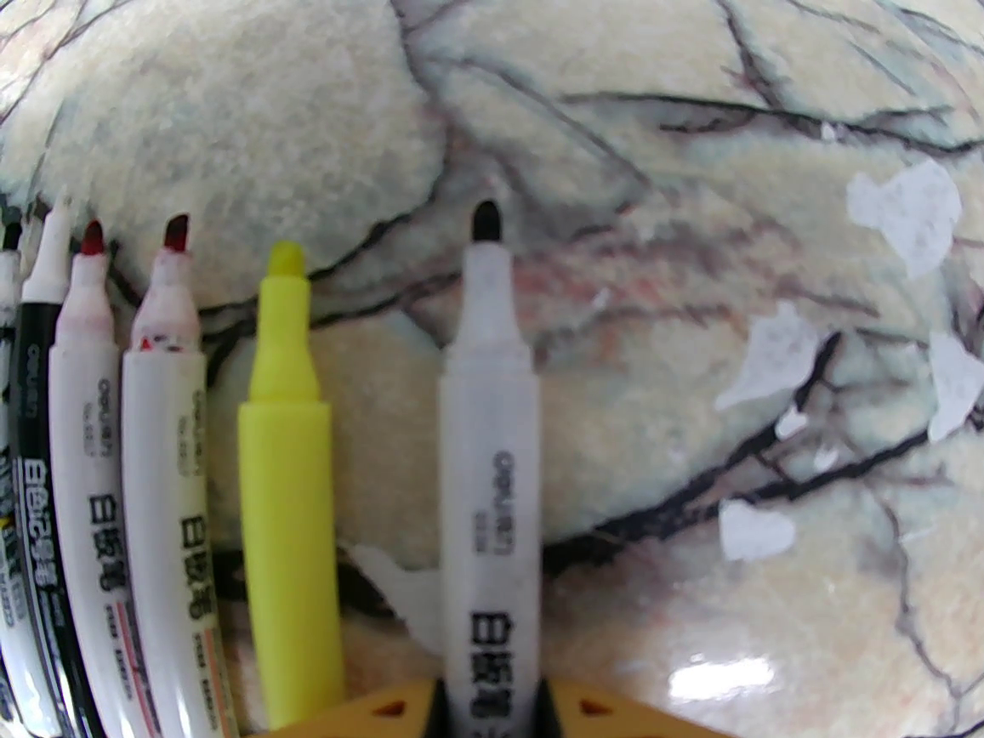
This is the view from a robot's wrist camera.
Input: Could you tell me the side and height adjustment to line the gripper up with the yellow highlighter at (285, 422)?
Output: Left by 25 millimetres, up by 46 millimetres
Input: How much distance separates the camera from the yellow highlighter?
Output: 79 millimetres
